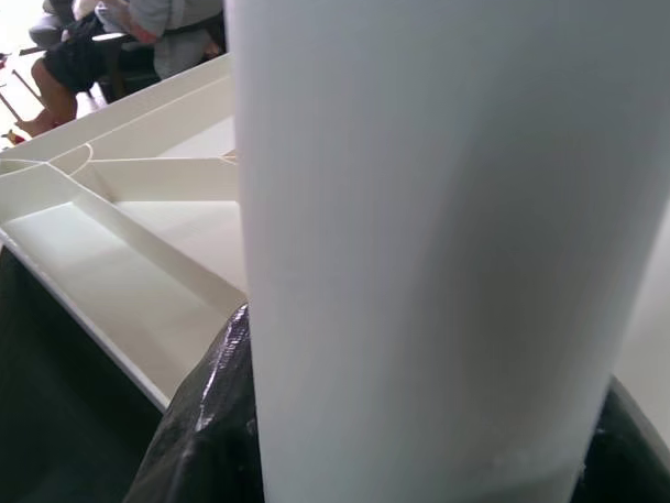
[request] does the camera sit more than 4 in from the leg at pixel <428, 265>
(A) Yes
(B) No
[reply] B
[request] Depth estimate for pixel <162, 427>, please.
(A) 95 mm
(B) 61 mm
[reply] B
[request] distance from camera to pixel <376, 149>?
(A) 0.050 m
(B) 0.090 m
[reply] A
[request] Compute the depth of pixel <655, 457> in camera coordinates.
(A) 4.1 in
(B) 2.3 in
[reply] B
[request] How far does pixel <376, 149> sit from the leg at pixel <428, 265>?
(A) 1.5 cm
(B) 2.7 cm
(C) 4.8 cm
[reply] A
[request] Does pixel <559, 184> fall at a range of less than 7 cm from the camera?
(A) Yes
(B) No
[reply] A
